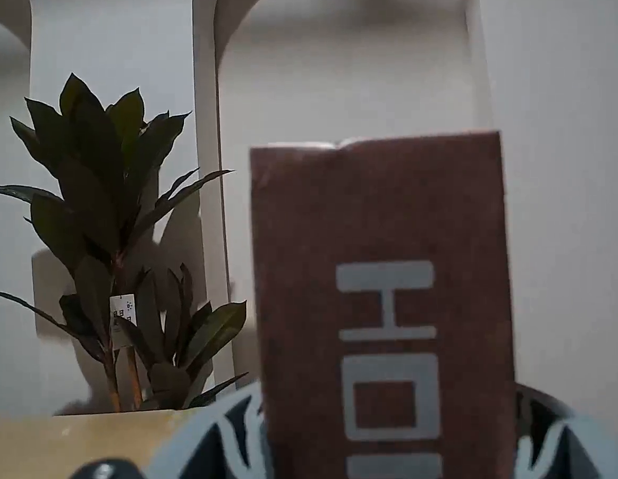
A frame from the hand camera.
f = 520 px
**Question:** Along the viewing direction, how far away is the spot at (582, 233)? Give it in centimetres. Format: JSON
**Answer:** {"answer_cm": 127.0}

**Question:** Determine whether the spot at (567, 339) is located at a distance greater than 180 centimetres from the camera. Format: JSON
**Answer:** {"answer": false}

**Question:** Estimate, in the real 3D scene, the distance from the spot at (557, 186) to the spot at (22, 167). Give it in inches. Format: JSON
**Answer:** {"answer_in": 63.3}

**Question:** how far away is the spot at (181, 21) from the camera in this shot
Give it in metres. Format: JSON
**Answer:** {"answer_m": 1.430}

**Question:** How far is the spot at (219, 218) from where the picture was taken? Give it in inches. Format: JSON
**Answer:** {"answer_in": 60.8}

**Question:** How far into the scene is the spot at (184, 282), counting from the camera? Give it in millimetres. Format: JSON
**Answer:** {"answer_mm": 1344}

